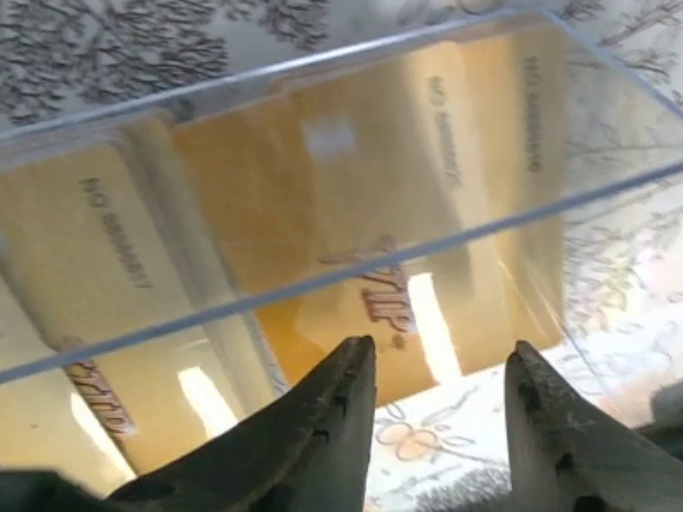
At what distance from the camera does the point at [353, 329] appear? Use millimeters.

168mm.

Out of the point at [339, 377] and the point at [632, 220], which one is the farther away?

The point at [632, 220].

How much is the distance from the point at [98, 163] to the point at [632, 220]? Use millimeters.

122mm.

The point at [471, 410] or the point at [177, 247], farther from camera?

The point at [471, 410].

What's the camera's distance to the point at [553, 57]? Use millimeters.

144mm.

Quick one: depth of the point at [98, 163]? Use millimeters.

132mm.

